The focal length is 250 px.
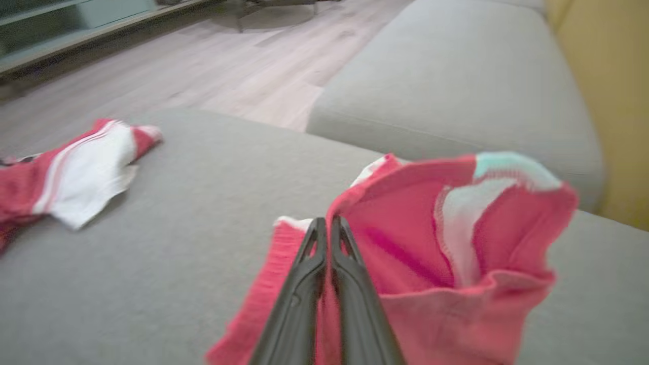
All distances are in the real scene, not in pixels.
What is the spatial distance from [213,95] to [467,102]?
115.6 centimetres

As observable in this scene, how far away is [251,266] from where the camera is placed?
22.8 cm

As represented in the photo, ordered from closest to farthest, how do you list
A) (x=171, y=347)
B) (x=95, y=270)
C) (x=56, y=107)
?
(x=171, y=347)
(x=95, y=270)
(x=56, y=107)

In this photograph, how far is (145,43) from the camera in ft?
5.799

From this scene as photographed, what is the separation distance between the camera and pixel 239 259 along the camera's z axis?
233 millimetres

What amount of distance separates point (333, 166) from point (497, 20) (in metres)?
0.881

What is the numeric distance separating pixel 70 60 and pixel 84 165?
6.898 feet

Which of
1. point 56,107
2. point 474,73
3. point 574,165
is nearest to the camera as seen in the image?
point 574,165

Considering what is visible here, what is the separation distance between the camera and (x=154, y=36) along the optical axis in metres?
1.867

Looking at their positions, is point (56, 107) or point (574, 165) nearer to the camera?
point (574, 165)

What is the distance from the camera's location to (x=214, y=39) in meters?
1.769

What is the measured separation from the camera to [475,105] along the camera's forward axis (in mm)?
452

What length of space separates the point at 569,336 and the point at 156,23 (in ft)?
9.443

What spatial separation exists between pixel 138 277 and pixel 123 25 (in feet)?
6.736

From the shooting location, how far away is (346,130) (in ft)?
1.631

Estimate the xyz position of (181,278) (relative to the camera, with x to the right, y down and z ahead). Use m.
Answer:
(-0.126, 0.086, 0.223)

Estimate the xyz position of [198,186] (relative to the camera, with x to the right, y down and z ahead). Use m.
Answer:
(-0.149, 0.006, 0.300)

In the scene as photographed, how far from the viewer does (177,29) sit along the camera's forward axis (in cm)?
196.0

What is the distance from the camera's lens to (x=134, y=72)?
4.786 feet

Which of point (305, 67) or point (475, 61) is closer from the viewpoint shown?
point (475, 61)

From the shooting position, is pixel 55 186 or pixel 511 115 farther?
pixel 511 115

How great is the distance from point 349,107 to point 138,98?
4.168ft

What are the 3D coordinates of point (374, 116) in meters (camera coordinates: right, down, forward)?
(0.096, -0.121, 0.474)
